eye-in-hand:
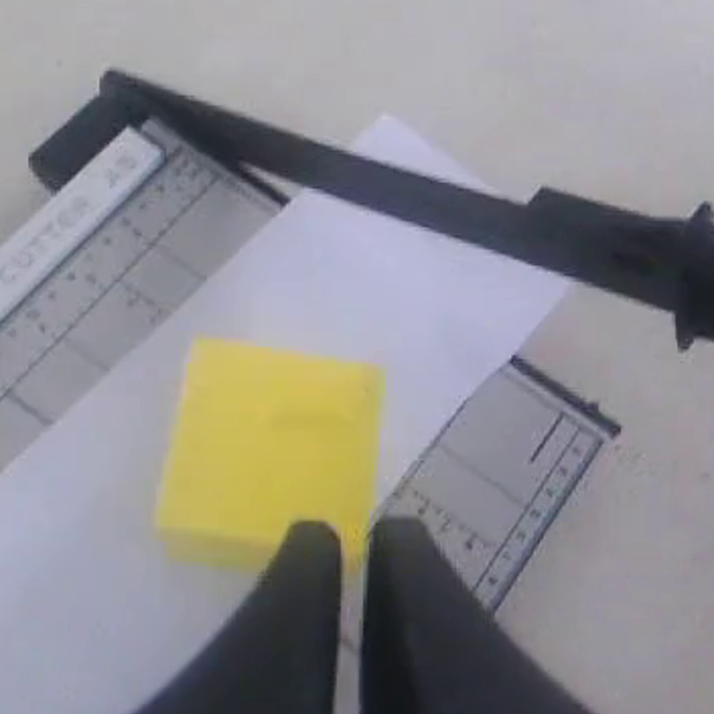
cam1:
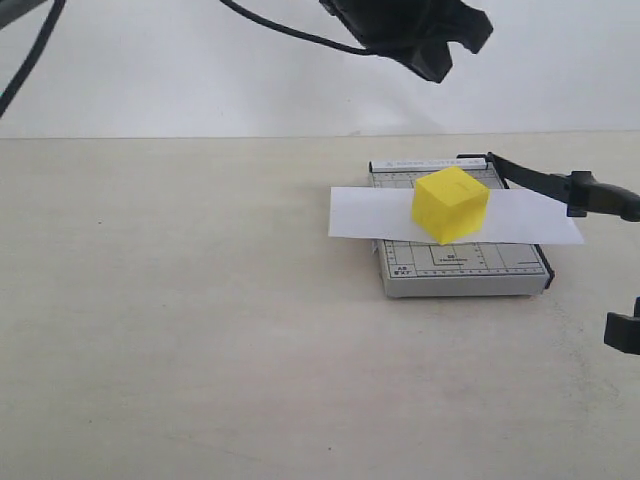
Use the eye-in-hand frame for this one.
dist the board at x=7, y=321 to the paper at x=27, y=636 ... 11 cm
